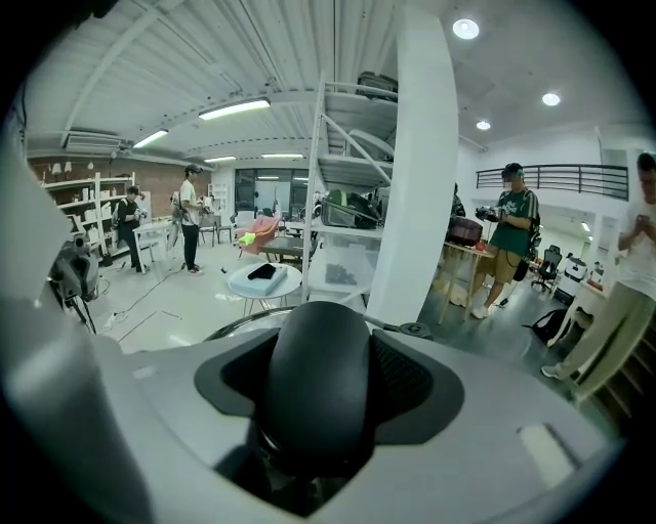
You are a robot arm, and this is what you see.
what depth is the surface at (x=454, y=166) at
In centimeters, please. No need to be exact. Around 55 cm
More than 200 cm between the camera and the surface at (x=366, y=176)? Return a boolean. False
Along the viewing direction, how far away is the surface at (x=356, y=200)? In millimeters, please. Around 950 mm
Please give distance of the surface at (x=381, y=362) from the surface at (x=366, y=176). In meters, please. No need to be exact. Around 1.36 m
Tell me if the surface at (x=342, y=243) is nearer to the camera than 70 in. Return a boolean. True
